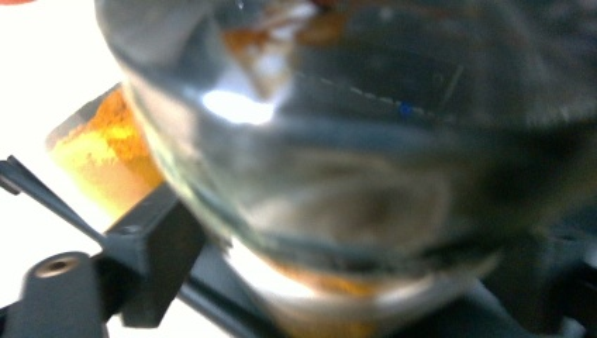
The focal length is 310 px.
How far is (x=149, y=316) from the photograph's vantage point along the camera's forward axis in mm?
71

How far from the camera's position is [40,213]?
0.555ft

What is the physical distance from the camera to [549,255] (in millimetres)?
67

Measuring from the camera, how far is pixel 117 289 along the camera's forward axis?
68 mm

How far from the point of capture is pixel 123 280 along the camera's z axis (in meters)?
0.069

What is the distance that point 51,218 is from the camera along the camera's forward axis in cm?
16.7

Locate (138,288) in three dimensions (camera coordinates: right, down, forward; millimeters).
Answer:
(-36, 27, 69)

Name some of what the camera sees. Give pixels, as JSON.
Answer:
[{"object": "small clear glass jar", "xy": [366, 141]}, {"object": "orange jar", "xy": [106, 154]}]

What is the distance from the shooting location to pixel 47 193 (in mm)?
162

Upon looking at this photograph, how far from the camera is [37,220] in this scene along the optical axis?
16.7 cm

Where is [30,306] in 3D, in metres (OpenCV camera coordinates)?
(-0.045, 0.023, 0.051)
